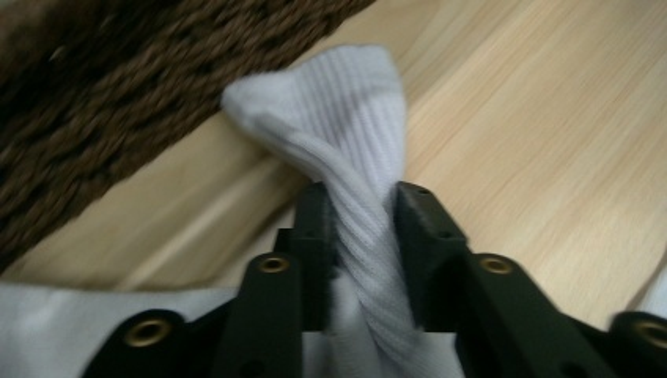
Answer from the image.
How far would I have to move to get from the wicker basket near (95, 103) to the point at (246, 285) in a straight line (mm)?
74 mm
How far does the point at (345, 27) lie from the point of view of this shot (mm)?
149 mm
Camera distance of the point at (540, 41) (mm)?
147 mm
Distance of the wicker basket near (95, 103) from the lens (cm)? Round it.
10 cm
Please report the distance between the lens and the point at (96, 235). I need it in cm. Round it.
11 cm
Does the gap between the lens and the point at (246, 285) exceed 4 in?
no
